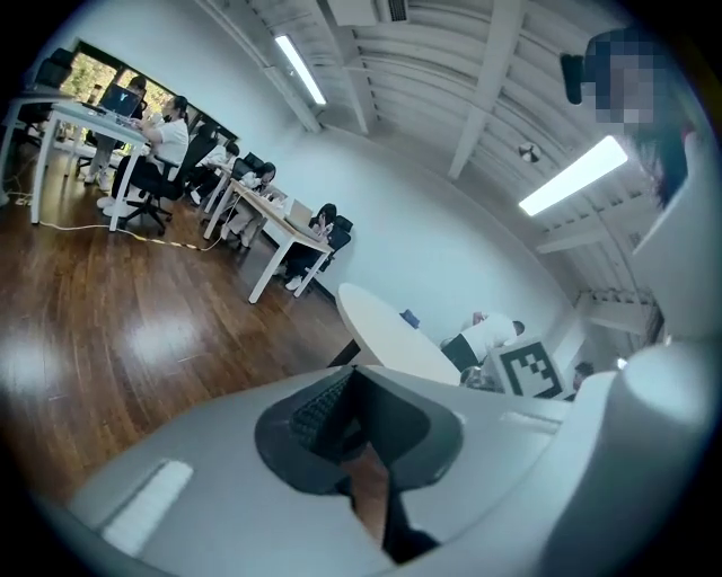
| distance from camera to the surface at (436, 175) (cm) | 203.6 |
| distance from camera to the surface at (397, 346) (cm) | 58.0 |
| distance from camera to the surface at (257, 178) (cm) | 152.2 |
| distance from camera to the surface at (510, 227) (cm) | 175.4 |
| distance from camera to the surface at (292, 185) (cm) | 260.4 |
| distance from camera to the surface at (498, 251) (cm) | 187.1 |
